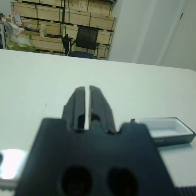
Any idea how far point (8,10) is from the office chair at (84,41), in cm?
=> 190.2 cm
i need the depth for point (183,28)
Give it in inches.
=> 90.0 in
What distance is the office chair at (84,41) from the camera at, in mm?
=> 2349 mm
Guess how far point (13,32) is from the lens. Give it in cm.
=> 203.0 cm
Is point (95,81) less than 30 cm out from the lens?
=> no
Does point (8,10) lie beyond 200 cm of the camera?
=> yes
